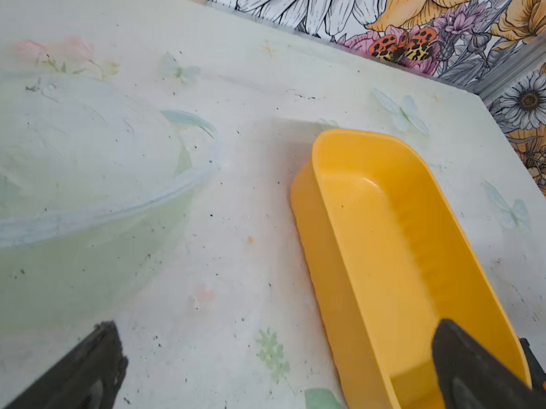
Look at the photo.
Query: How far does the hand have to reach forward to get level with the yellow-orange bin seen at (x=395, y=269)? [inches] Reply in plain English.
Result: The axial distance from the jaws to the yellow-orange bin is 7.8 inches.
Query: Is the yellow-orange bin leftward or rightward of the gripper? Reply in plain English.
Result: With respect to the fingers, the yellow-orange bin is located on the right.
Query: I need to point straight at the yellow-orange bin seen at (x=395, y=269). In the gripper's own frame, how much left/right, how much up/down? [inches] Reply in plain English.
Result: In gripper coordinates, pointing the fingers straight at the yellow-orange bin seen at (x=395, y=269) calls for a shift of 5.1 inches right and 6.6 inches down.
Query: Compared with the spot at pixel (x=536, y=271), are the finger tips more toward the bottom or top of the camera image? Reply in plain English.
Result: The finger tips are closer to the bottom edge than the spot at pixel (x=536, y=271).
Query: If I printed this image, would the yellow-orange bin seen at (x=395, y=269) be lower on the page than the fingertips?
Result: No.
